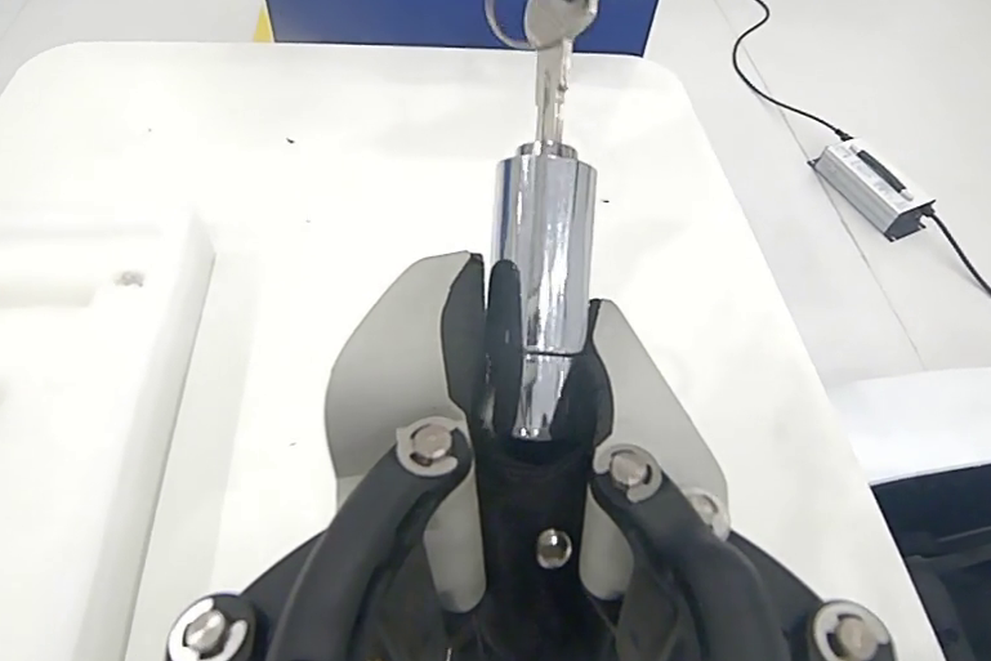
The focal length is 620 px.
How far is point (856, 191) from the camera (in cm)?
145.3
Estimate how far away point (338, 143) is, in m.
0.49
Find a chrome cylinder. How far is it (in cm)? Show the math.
Location: (543, 192)
Edges: (534, 440), (547, 146)
Span in pixels = sqrt((547 - 534)^2 + (440 - 146)^2) = 294 px
Actual span: about 5.2 cm
Distance = focal length * actual span / span in pixels = 620 * 5.2 / 294 = 11.0 cm
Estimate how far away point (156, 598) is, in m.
0.29
